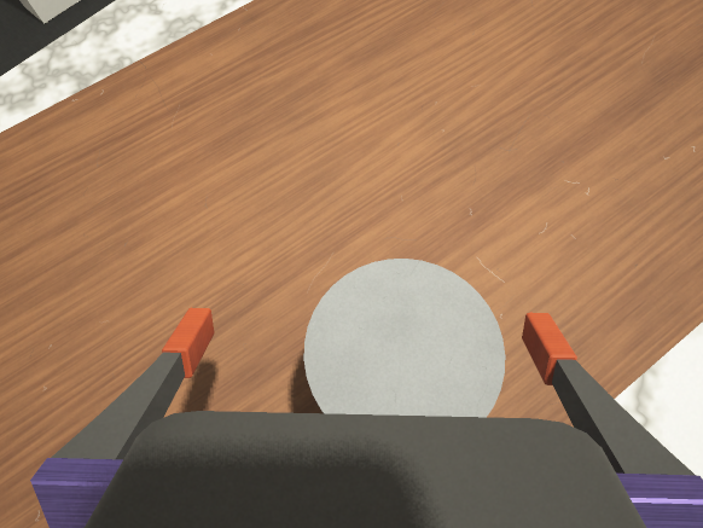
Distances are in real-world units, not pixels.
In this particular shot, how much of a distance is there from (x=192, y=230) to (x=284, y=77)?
0.091m

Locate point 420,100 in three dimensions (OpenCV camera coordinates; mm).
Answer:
(33, -77, 235)

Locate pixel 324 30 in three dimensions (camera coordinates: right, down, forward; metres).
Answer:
(-0.014, -0.121, 0.256)

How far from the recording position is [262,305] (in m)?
0.195

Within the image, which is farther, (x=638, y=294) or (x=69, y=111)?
(x=69, y=111)

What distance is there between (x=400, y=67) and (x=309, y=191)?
0.271 feet

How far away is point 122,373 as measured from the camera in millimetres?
185

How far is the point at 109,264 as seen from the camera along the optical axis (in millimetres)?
205

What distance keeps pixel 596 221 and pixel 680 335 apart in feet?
0.175

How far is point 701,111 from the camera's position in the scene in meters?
0.227

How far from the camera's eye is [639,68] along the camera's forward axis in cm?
23.9

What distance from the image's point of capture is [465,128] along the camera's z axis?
227 mm

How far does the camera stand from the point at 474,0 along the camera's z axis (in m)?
0.261

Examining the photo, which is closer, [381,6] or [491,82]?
[491,82]

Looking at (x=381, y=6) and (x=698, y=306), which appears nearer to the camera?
(x=698, y=306)

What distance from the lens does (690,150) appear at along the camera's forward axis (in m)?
0.219

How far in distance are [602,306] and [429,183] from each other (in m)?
0.085
